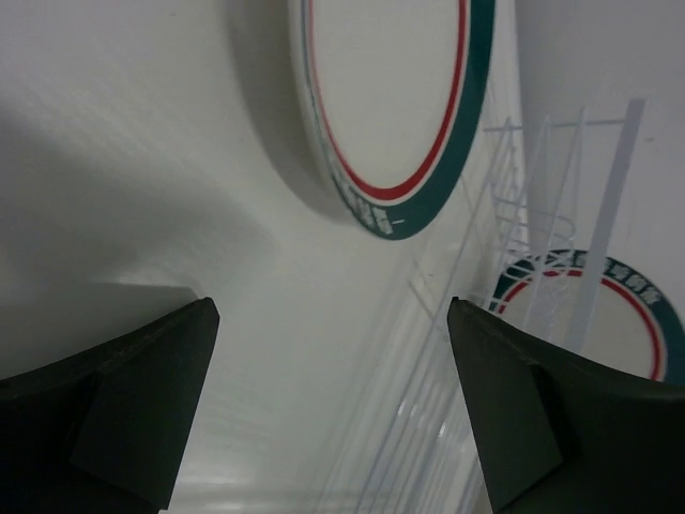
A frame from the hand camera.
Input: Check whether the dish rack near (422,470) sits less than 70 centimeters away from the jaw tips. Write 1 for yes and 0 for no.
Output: 1
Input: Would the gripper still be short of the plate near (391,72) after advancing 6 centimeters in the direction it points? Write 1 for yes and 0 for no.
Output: 1
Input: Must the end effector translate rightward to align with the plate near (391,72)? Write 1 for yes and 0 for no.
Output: 1
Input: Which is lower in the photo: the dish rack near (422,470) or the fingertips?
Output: the dish rack near (422,470)
